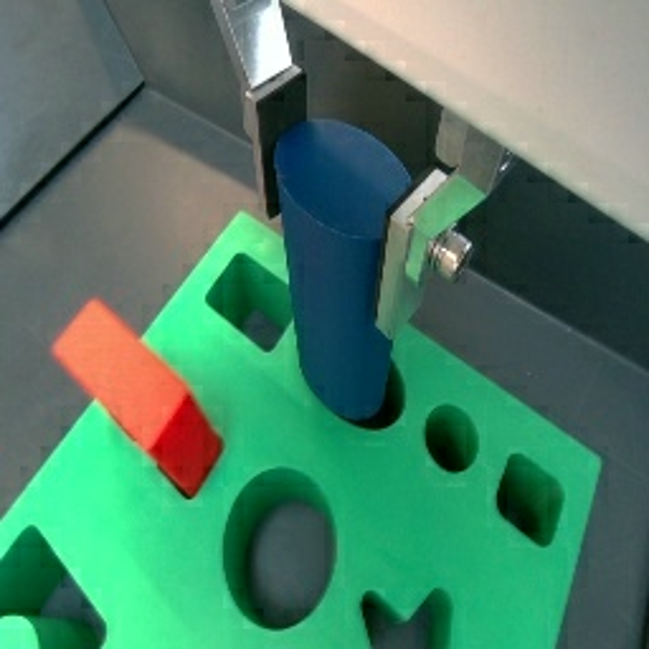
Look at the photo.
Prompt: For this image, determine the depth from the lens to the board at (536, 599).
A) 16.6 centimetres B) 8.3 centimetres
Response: A) 16.6 centimetres

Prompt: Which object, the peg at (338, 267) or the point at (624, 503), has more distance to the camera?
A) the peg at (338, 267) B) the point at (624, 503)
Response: B) the point at (624, 503)

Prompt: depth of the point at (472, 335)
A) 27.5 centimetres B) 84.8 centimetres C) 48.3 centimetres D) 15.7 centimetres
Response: A) 27.5 centimetres

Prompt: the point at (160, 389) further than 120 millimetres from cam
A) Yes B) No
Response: A) Yes

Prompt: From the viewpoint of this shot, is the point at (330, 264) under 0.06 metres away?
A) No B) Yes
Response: A) No

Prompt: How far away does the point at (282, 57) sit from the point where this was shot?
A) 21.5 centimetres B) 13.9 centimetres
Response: B) 13.9 centimetres

